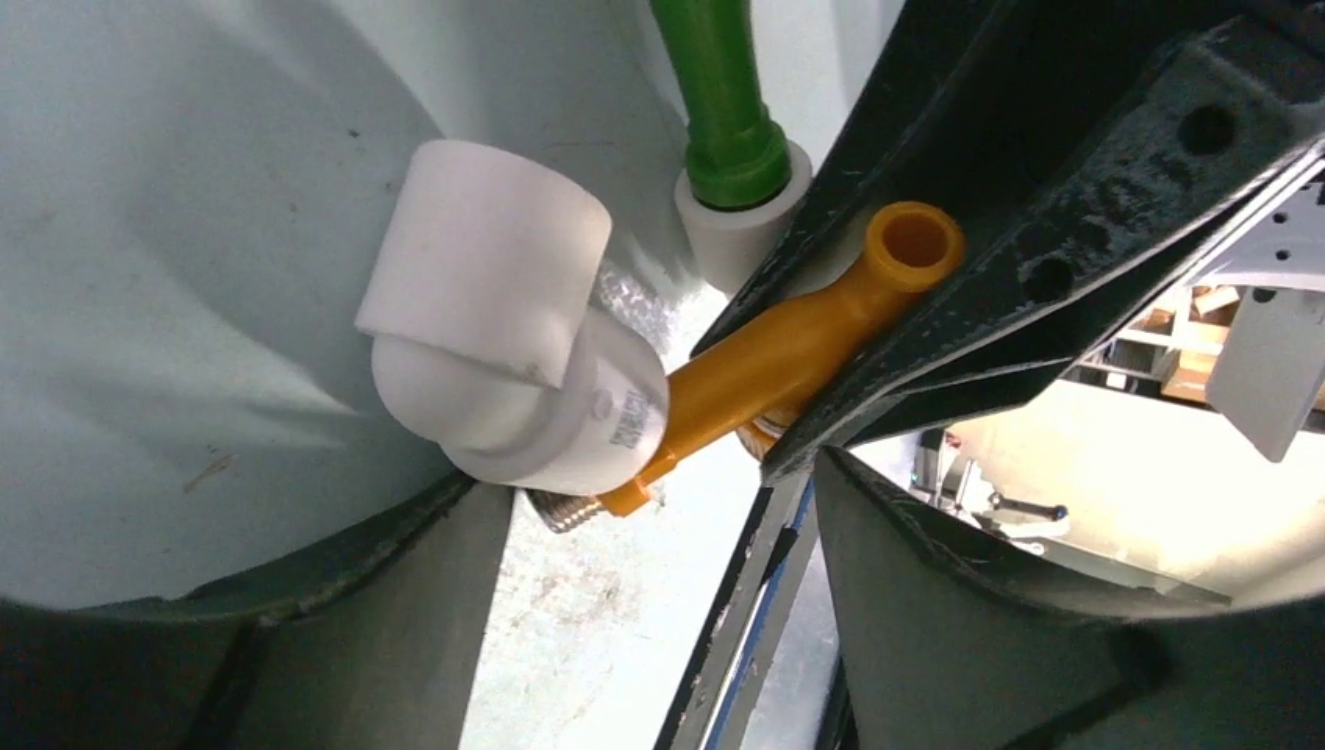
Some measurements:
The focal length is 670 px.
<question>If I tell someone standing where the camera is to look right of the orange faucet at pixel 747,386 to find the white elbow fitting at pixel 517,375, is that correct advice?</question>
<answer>no</answer>
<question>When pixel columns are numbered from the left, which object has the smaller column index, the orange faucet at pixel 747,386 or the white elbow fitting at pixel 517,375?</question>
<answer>the white elbow fitting</answer>
